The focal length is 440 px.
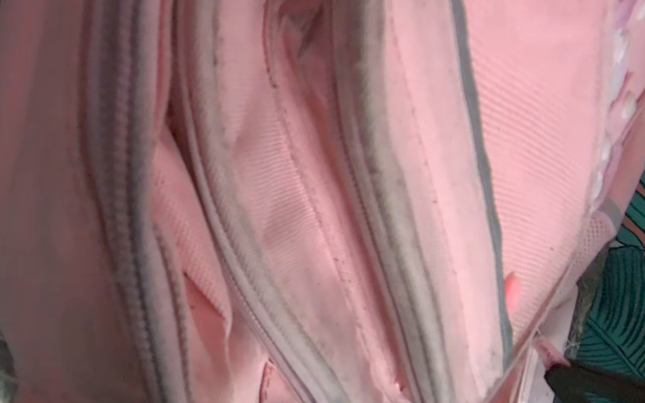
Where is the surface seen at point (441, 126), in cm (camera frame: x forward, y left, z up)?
(10.3, -2.3, 1.4)

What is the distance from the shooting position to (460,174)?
0.370 feet

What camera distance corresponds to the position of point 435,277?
11.4cm

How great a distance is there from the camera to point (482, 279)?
0.425 feet

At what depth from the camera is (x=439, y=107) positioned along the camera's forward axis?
3.99 inches

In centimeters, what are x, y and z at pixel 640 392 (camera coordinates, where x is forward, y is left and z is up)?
(33.2, -18.3, -11.0)

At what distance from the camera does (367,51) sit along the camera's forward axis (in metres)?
0.083

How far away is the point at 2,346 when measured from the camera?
111 mm

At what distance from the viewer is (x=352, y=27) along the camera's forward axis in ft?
0.268

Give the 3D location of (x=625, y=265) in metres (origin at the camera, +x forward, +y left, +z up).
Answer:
(0.764, -0.401, -0.087)

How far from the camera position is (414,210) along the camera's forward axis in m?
0.102

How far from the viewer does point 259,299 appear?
10.0cm

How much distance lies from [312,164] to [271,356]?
0.168ft
